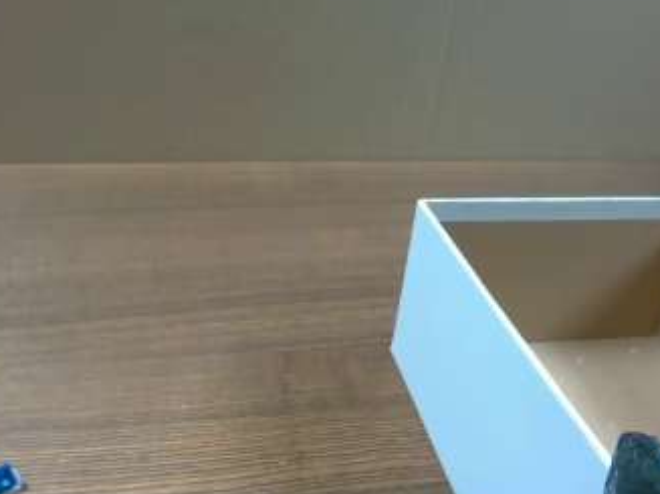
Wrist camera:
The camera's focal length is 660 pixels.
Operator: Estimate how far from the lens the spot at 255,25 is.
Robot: Depth: 56 cm.
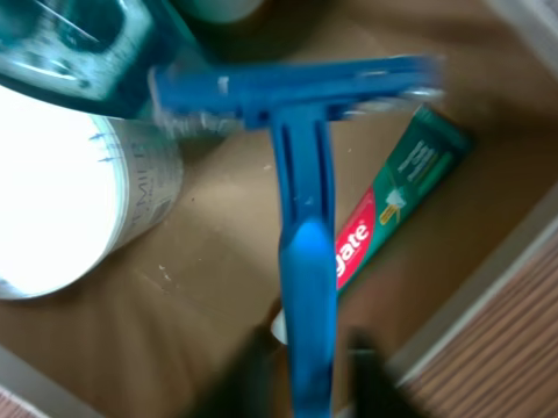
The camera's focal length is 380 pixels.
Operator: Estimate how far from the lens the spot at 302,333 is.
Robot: Depth: 8 cm.
